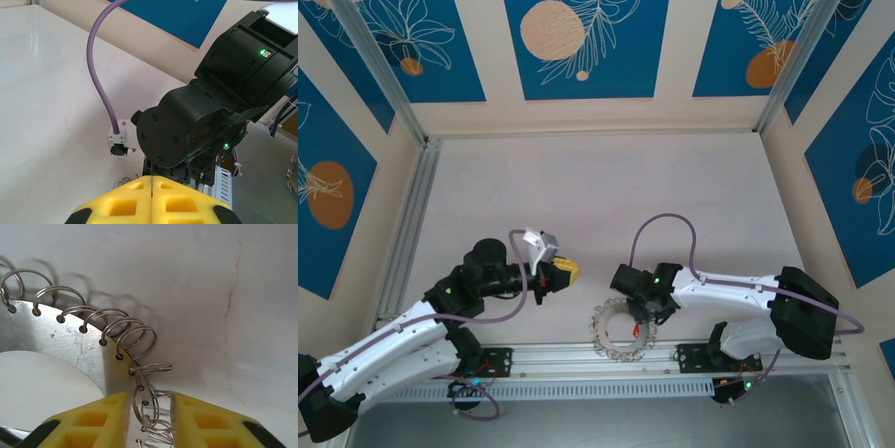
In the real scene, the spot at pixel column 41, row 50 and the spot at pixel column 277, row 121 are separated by 0.799 m, point to point.
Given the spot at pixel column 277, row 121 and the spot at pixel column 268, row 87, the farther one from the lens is the spot at pixel column 277, row 121.
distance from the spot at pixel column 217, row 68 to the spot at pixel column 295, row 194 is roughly 0.501 m
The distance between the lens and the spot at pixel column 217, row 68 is 0.200 m.
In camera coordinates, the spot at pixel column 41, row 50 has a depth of 0.547 m.
